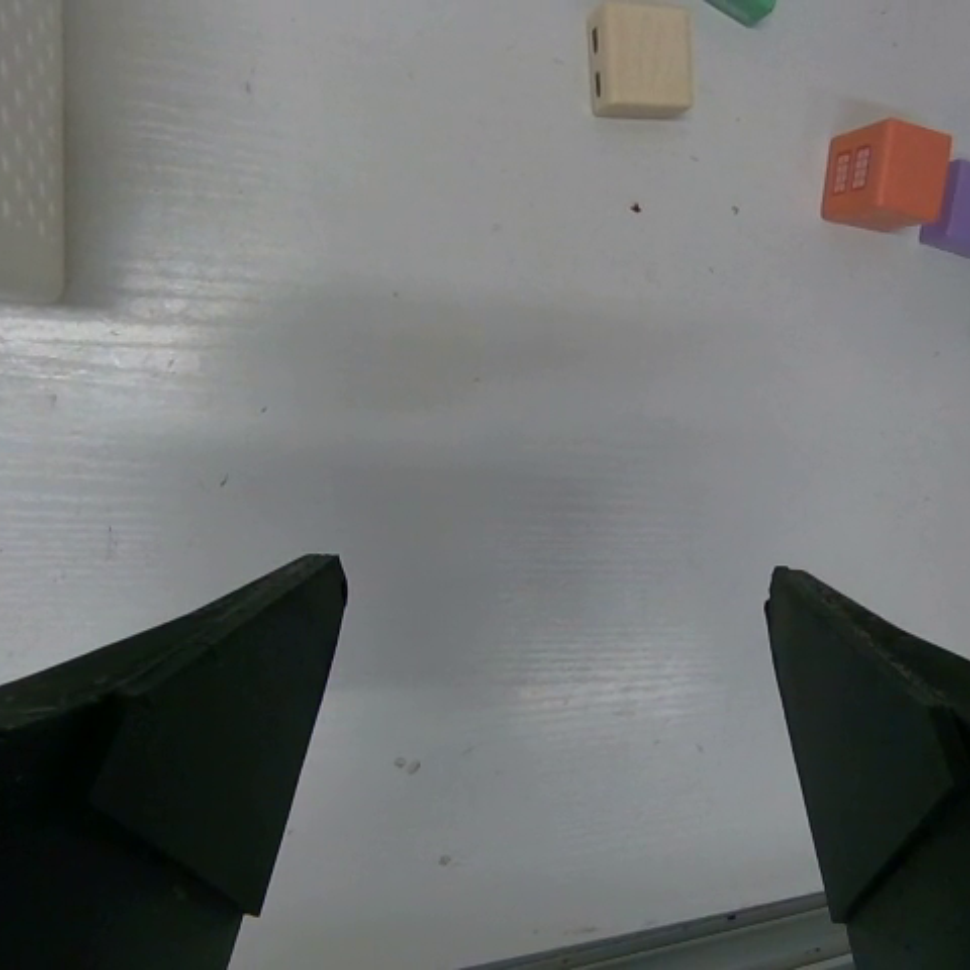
- Where the beige block near (637, 41) is the reference, is the white perforated box near (1, 182) right or left of it in the photo?
- left
- From the camera's view, to reach the orange-red cube near (886, 180), which way must the white perforated box near (1, 182) travel horizontally?
- right
- Would a 2 inches gap between the fingers be too small for the orange-red cube near (886, 180)?
- no
- Answer farther or closer: relative to the camera, which way must the white perforated box near (1, 182) move to reach the orange-red cube near (886, 180)?
- farther
- With the camera as the reference point, is the white perforated box near (1, 182) farther or closer than the beige block near (637, 41)?
- closer
